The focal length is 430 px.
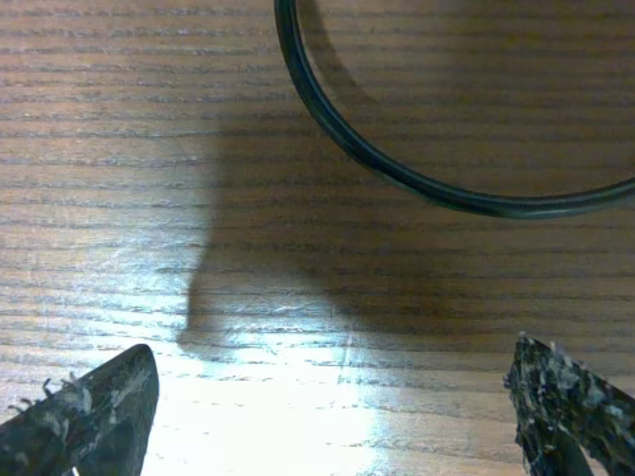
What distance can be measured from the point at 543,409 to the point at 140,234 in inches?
4.05

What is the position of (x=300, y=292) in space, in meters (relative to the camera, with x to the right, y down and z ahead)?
(-0.004, 0.014, 0.109)

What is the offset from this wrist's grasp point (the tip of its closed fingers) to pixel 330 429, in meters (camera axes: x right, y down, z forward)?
(0.002, 0.017, 0.021)

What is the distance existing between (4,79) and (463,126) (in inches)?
4.30

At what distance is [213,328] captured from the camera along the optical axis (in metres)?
0.112

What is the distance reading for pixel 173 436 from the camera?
11.8 cm

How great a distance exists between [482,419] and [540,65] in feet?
0.295

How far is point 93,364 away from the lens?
11.5 centimetres

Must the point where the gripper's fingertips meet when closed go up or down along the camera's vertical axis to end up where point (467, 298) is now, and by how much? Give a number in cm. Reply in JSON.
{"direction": "up", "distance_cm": 1.9}

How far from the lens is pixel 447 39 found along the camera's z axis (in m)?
0.096

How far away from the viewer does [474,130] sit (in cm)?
10.0

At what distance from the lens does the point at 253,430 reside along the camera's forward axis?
0.117 m

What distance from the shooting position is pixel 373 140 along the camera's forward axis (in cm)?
10.1

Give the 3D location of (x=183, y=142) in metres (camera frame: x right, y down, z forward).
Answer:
(-0.032, -0.023, 0.103)

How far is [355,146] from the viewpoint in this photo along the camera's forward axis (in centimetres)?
9.8

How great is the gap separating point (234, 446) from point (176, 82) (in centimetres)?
9.6

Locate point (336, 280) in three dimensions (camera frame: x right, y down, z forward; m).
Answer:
(0.005, 0.011, 0.108)

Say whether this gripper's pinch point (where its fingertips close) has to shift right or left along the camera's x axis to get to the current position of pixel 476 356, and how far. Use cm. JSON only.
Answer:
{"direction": "right", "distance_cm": 4.0}

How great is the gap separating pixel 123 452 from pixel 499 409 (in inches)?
3.64

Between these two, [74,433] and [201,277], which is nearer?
[74,433]

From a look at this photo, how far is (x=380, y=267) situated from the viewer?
10.7 centimetres

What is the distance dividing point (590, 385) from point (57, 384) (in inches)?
5.03

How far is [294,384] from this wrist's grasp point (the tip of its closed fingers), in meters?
0.021

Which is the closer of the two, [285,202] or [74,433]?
[74,433]

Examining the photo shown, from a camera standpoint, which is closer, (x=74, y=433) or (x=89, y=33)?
(x=74, y=433)
